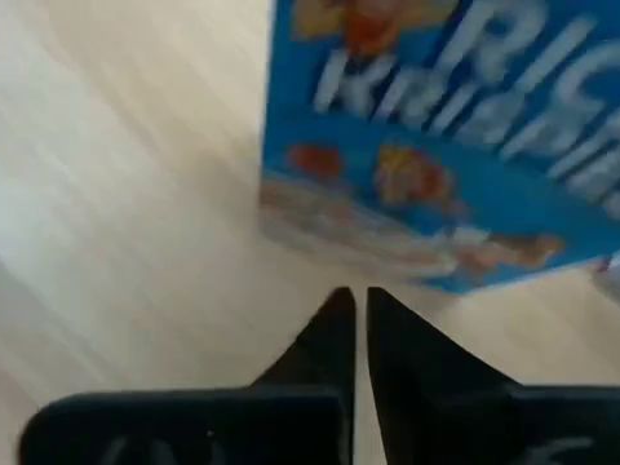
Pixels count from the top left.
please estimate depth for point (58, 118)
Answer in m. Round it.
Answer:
Roughly 0.17 m.
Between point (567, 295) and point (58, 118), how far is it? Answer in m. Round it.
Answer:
Roughly 0.21 m.
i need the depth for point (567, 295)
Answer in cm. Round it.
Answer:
Roughly 15 cm.
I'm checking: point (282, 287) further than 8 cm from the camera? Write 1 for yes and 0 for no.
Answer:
1
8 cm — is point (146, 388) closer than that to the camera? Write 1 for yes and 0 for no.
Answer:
0
